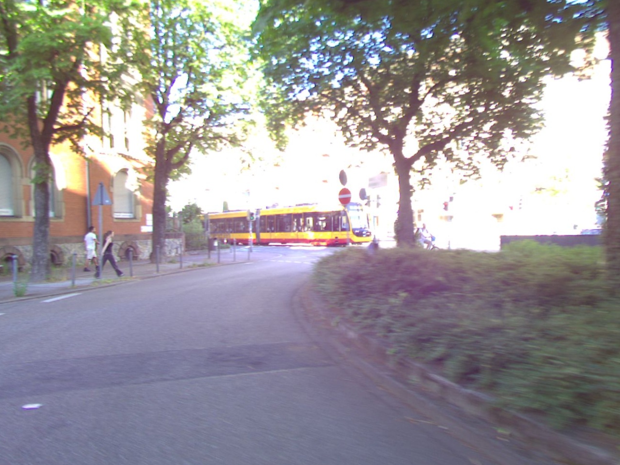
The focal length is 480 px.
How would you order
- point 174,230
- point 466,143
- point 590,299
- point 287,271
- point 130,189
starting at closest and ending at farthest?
point 590,299 → point 466,143 → point 287,271 → point 130,189 → point 174,230

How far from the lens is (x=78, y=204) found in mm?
22089

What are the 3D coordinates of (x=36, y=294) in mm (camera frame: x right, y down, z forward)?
(-7336, 1613, 13455)

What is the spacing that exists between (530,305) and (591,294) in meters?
0.65

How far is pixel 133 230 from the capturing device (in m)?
25.0

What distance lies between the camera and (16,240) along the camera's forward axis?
1881cm

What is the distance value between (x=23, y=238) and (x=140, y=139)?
8.34 metres

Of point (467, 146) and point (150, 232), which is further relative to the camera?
point (150, 232)

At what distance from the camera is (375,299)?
21.1 ft

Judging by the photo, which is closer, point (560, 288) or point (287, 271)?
point (560, 288)

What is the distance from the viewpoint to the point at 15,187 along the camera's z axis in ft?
62.7

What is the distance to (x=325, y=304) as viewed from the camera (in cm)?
842

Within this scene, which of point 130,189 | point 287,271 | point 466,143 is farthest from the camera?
point 130,189

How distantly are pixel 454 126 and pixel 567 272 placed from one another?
33.2 ft

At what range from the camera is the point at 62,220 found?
832 inches

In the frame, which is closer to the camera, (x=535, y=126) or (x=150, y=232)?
(x=535, y=126)

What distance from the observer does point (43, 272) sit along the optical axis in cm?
1569

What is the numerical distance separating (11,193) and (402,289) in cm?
1793

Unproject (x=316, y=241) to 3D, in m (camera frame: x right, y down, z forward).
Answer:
(0.57, 0.71, 38.29)

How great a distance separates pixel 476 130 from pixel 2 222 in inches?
661

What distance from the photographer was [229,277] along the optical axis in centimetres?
1700

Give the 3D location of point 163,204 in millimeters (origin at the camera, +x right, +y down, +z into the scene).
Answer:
(-6523, -1214, 22042)

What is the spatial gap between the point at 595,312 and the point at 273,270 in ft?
50.6
